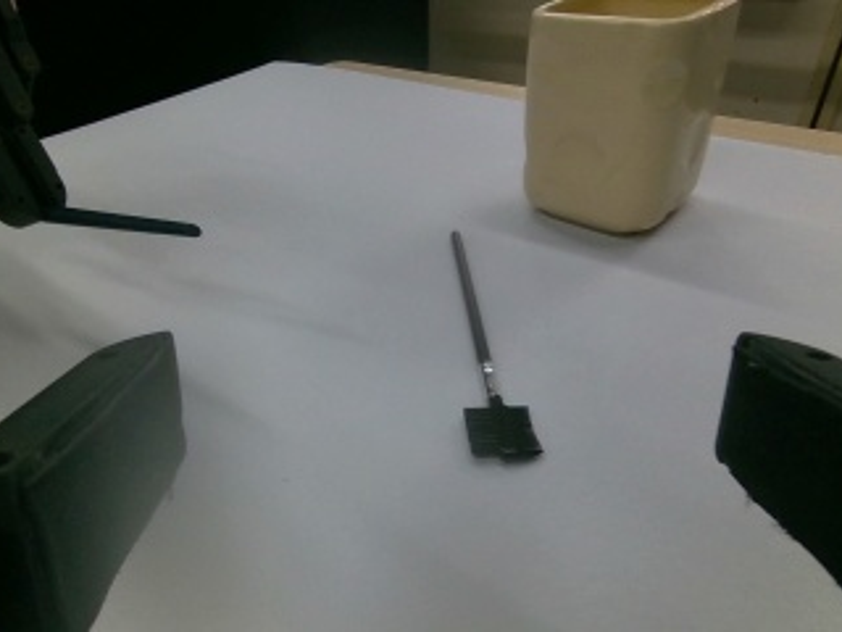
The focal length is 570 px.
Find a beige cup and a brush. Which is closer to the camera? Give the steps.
Beige cup: pixel (627, 56), depth ≈ 25.5 cm
Brush: pixel (501, 427), depth ≈ 21.1 cm
Compare the depths: 21.1 < 25.5
Closer to the camera: brush
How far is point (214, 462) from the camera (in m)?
0.214
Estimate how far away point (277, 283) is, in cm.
30.8
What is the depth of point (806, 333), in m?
0.239
